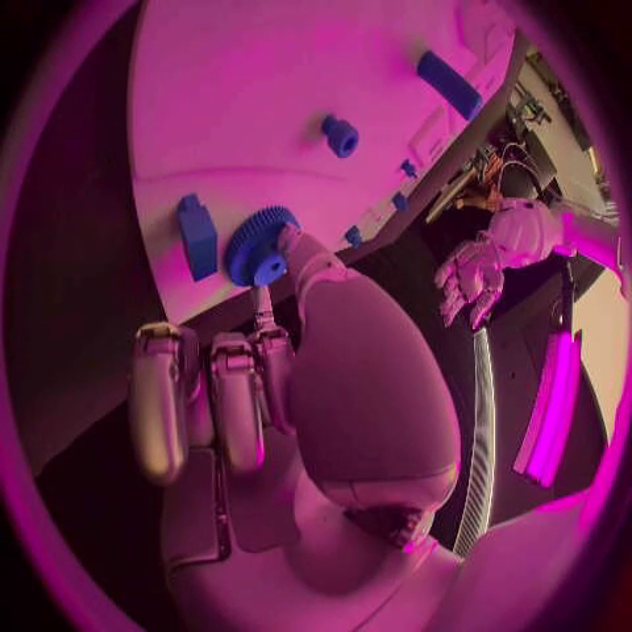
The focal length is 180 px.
<question>Looking at this photo, what's the depth of the small blue block at 198,236?</question>
<answer>5.7 centimeters</answer>
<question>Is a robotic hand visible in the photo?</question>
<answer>Yes, it is.</answer>
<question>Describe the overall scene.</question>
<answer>A robot hand reaches toward a pale table that looks pink under magenta light, with several blue parts spread over it. Another robotic hand is visible on the right, and the rounded edge of the lens frames the view.</answer>
<question>what is distance of the surface at 294,181 to the camera</question>
<answer>10.1 centimeters</answer>
<question>please estimate depth for the gear at 258,245</question>
<answer>11.0 centimeters</answer>
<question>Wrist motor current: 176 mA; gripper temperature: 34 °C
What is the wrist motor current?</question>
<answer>The wrist motor current is 176 mA.</answer>
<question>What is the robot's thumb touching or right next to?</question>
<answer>The thumb is right next to a blue toothed gear at the edge of the table.</answer>
